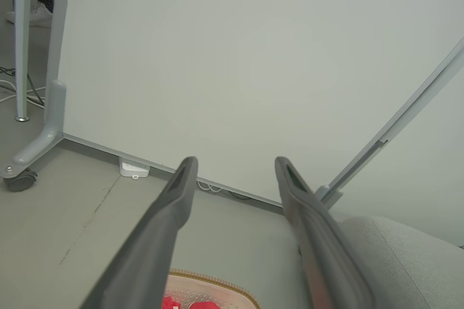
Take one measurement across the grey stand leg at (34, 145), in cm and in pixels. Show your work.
Actual size ~ 27.8 cm
Endpoints: (9, 189), (65, 95)
Size in pixels = sqrt((65 - 9)**2 + (189 - 95)**2) = 109 px
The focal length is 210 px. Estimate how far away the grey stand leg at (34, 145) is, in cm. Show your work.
Distance from the camera = focal length * actual size / size in pixels = 210 * 27.8 / 109 = 53.6 cm
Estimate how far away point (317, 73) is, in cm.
60.0
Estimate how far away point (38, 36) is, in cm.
124.0
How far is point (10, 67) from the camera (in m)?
0.84
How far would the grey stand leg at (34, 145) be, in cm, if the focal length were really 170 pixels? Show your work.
Distance from the camera = focal length * actual size / size in pixels = 170 * 27.8 / 109 = 43.4 cm
